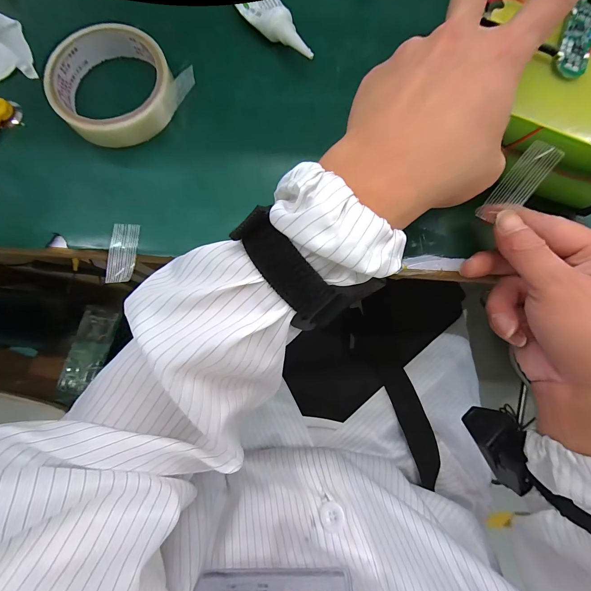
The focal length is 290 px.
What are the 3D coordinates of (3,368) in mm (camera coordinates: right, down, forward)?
(-813, 205, 821)

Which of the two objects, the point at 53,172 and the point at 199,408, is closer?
the point at 199,408

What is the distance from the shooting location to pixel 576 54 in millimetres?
163

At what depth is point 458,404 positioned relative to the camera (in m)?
0.342

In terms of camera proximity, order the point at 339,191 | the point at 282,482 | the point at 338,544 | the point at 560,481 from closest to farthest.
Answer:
the point at 339,191, the point at 560,481, the point at 338,544, the point at 282,482

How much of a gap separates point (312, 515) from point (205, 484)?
95 mm

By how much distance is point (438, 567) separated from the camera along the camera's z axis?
18.4cm

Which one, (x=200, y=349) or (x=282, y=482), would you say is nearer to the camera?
(x=200, y=349)

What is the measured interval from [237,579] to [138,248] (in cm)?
23.4

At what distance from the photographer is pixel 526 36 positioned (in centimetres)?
13.4

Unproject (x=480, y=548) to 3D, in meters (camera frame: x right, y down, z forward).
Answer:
(0.160, 0.219, 0.249)

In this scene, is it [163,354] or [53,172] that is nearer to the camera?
[163,354]

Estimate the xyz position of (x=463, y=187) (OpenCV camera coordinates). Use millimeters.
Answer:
(86, -55, 146)

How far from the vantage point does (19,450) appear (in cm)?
13.1

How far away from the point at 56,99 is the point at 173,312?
0.685ft

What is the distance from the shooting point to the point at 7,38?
9.51 inches

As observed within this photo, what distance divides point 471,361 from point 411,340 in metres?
0.079

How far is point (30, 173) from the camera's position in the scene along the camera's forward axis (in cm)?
23.1

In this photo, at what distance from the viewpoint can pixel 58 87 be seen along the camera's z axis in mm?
227

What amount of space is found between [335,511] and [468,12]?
1.084ft

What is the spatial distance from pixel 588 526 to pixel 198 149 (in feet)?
1.268

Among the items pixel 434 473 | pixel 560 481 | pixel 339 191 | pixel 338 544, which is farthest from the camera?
pixel 434 473

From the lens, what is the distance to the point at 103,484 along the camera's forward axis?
0.498 feet
